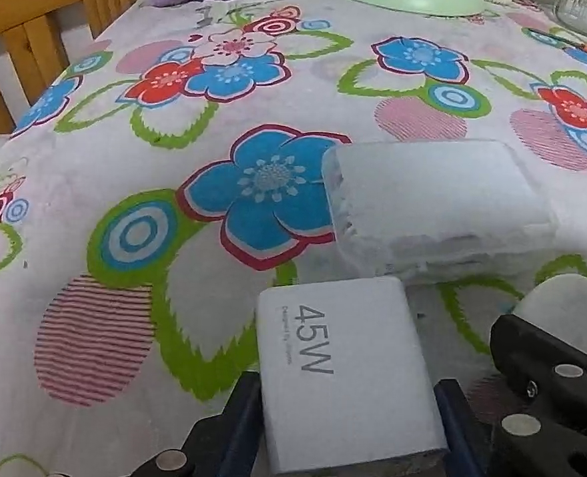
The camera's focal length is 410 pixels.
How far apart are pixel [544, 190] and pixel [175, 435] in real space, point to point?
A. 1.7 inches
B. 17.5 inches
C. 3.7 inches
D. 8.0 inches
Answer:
D.
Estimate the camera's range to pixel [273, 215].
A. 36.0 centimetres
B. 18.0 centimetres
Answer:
B.
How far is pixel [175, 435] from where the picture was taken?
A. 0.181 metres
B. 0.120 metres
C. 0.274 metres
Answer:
B.
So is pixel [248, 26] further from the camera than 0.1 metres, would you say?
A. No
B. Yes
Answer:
B.
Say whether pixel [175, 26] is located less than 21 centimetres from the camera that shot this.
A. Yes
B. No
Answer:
B.
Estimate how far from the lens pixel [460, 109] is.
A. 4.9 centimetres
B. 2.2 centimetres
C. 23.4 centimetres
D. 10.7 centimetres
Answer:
C.
